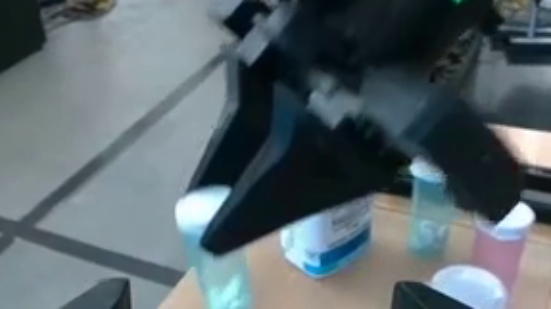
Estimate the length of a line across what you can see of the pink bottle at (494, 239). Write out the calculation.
True span ≈ 2.3 cm
Edge pixels: (476, 234), (522, 248)
Span in pixels = √((522 - 476)² + (248 - 234)²) = 48 px
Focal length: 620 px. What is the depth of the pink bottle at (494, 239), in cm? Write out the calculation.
Distance from the camera = focal length · true span / span in pixels = 620 · 2.3 / 48 = 29.7 cm
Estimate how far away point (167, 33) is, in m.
3.41
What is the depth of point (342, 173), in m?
0.27
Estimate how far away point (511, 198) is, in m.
0.24
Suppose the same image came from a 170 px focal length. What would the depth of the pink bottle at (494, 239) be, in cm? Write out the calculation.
Distance from the camera = focal length · true span / span in pixels = 170 · 2.3 / 48 = 8.1 cm
